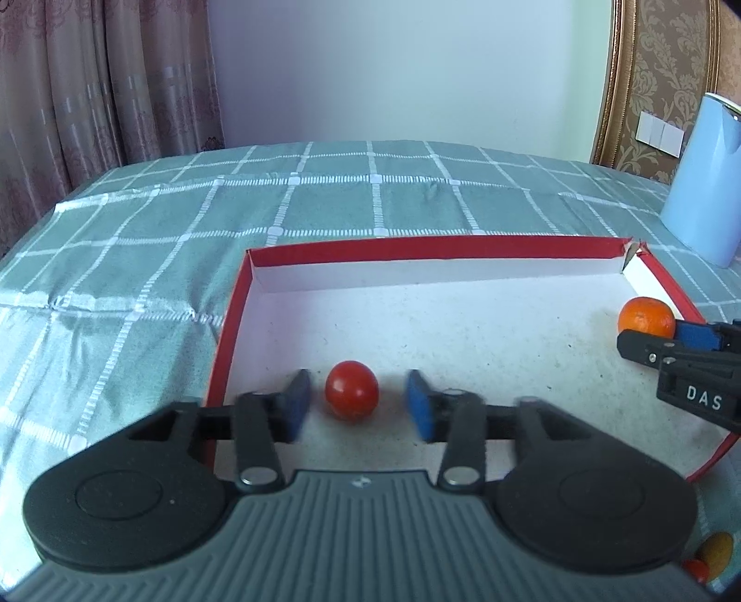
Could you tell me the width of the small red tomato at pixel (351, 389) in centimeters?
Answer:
Around 2.5cm across.
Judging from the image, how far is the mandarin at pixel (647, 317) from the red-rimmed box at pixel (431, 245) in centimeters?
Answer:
Roughly 15.8cm in a straight line.
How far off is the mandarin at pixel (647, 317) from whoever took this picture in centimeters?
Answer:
The mandarin at pixel (647, 317) sits about 16.7cm away.
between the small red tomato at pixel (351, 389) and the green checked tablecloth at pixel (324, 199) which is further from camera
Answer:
The green checked tablecloth is the more distant one.
